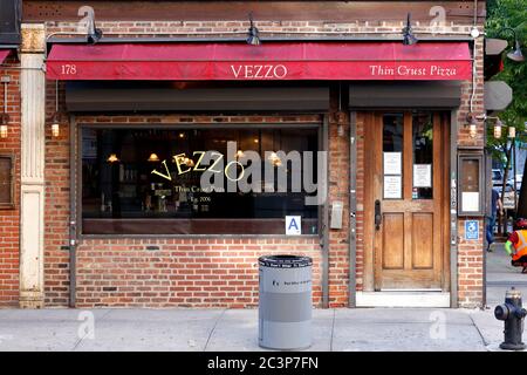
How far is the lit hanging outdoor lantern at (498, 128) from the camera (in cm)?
1078.5
